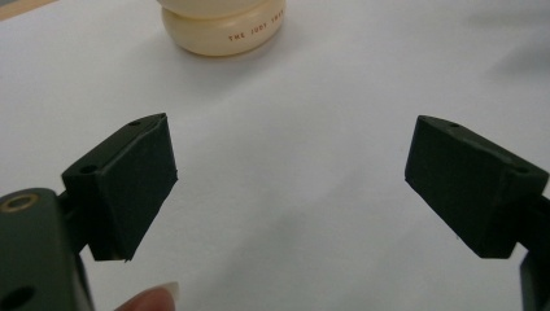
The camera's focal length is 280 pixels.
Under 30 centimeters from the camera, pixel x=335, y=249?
Yes.
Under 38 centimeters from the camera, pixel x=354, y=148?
Yes.
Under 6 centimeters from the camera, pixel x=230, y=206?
No.
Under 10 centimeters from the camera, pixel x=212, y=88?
No.
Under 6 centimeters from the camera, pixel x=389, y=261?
No.
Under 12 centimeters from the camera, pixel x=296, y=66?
No.
